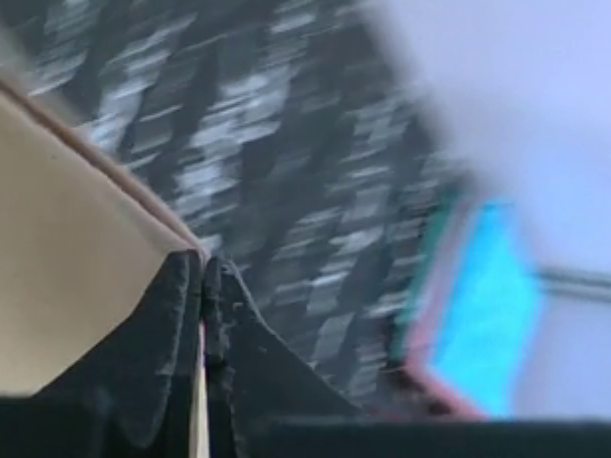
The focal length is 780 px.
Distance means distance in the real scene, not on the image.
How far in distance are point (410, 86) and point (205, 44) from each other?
350mm

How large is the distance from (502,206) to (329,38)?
0.420 metres

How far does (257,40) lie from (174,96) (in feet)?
0.372

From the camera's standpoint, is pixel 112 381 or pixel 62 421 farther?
pixel 112 381

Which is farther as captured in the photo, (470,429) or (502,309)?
(502,309)

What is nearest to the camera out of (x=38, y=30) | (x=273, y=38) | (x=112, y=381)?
(x=112, y=381)

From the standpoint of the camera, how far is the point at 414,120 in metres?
0.903

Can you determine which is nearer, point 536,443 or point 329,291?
point 536,443

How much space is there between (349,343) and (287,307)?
0.433 feet

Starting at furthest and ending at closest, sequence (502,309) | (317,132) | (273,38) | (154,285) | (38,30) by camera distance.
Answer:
(502,309) > (317,132) > (273,38) > (38,30) > (154,285)

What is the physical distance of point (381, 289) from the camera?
86.6 centimetres

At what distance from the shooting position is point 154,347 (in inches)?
3.64

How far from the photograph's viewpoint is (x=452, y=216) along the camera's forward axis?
3.089ft

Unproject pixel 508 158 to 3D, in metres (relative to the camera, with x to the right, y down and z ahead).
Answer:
(0.234, -0.084, 0.935)

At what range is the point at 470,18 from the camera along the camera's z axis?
73.4 centimetres

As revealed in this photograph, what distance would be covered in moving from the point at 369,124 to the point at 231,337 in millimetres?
724

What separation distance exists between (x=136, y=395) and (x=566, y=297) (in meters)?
1.109

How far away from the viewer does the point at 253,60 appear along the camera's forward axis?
2.057 ft

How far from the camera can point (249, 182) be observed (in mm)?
638

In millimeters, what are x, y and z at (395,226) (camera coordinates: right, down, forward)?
(97, -5, 881)

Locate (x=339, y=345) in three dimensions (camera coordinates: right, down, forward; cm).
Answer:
(3.1, 11.5, 79.7)

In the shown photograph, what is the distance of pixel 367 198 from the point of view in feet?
2.686

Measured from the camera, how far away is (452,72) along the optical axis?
2.691 ft
